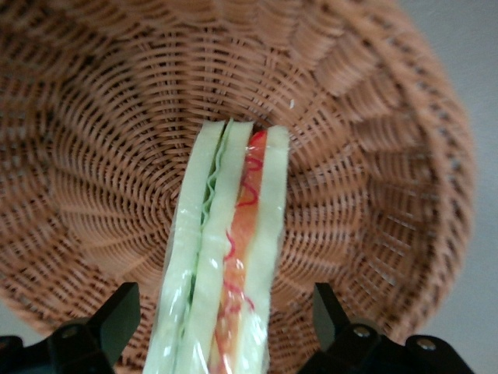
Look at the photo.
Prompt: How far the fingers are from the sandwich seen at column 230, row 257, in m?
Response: 0.039m.

